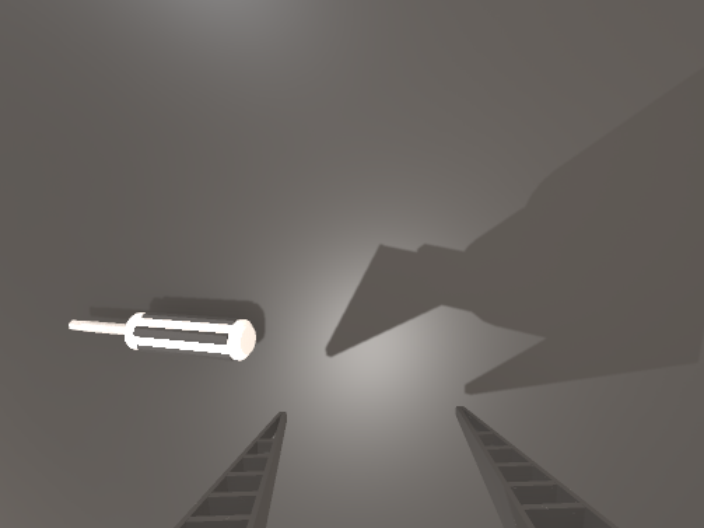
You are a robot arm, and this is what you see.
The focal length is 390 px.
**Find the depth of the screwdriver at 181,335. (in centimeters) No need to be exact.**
Around 19 cm.

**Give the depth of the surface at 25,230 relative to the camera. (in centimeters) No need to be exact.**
Somewhere near 24 cm.

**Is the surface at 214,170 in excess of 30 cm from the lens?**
No.

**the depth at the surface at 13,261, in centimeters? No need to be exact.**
Estimated at 25 cm.

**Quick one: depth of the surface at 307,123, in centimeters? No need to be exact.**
Somewhere near 17 cm.

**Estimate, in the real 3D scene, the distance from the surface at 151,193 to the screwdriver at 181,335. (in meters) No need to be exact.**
I'd say 0.08 m.

